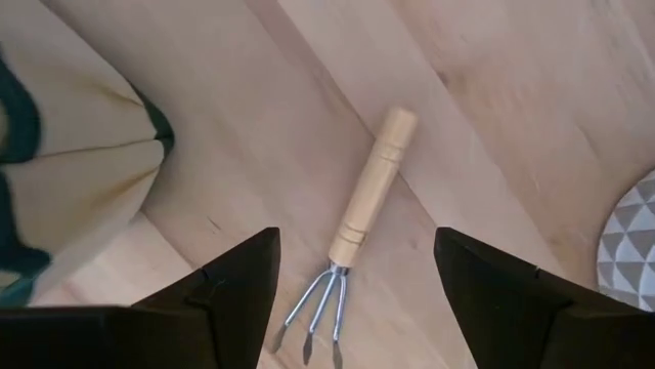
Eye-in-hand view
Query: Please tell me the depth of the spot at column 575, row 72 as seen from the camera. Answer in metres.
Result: About 0.175 m.
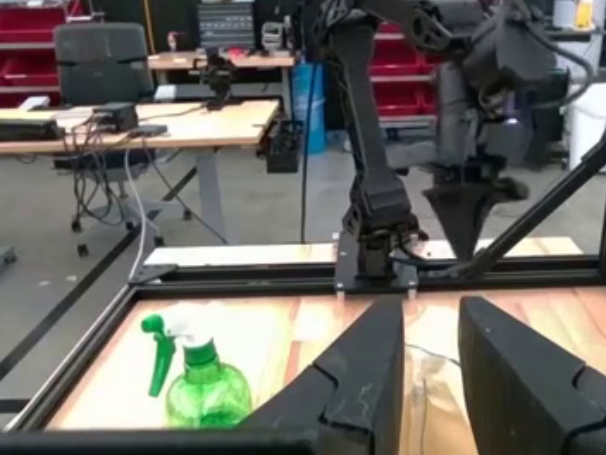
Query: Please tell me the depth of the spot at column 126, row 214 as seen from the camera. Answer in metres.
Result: About 3.315 m.
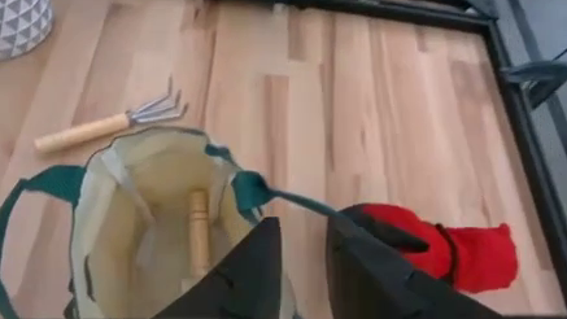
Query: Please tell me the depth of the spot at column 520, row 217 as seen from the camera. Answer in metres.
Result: About 0.483 m.
